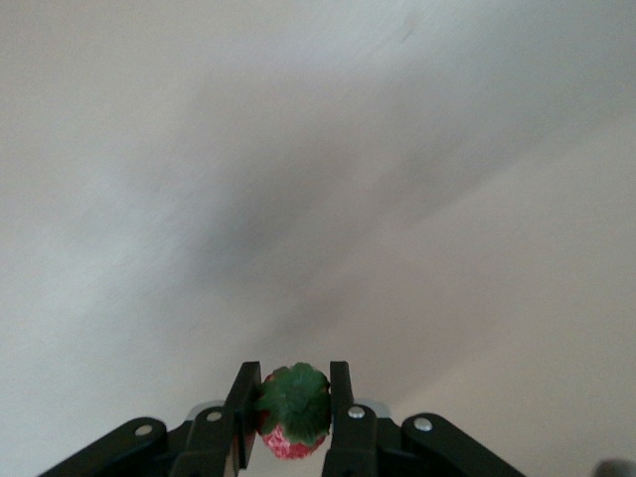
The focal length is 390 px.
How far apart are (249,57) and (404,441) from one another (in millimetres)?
202

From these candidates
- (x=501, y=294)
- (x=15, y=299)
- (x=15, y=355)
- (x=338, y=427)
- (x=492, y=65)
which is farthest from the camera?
(x=15, y=355)

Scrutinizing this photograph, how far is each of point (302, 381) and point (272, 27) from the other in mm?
181

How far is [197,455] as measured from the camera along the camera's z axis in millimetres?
91

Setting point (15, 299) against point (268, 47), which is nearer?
point (268, 47)

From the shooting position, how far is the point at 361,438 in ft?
0.338

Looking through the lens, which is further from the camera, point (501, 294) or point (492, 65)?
point (501, 294)

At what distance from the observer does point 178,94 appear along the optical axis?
224 mm

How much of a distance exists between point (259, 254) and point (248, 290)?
0.101 feet

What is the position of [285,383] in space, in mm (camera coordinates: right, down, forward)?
(-13, 53, 143)

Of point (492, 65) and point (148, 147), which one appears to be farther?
point (148, 147)

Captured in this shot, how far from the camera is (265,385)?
14.6 cm

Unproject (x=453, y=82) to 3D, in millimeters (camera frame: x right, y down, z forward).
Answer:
(75, -88, 215)

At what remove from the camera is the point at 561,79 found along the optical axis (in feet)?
0.694

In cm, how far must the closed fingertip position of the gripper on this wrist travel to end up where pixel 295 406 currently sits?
2.8

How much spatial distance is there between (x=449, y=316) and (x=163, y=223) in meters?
0.212

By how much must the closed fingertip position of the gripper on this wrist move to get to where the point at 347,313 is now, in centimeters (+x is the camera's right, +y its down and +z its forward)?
(3.0, -0.6, 11.9)

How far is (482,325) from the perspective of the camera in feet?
0.925

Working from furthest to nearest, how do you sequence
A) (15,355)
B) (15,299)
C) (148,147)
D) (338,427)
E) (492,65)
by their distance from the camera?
(15,355) > (15,299) > (148,147) > (492,65) > (338,427)

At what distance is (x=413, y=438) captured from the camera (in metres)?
0.103

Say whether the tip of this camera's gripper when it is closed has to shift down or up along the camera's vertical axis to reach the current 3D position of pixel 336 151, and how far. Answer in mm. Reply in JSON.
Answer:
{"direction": "up", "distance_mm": 114}

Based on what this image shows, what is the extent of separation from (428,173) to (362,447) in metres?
0.179

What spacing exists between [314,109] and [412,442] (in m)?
0.181

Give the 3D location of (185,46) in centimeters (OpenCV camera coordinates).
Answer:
(-7.5, -10.8, 21.3)

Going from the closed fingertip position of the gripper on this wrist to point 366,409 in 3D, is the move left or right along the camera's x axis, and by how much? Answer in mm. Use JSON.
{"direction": "right", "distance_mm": 25}

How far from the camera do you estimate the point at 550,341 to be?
0.936 feet

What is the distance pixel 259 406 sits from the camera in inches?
5.46
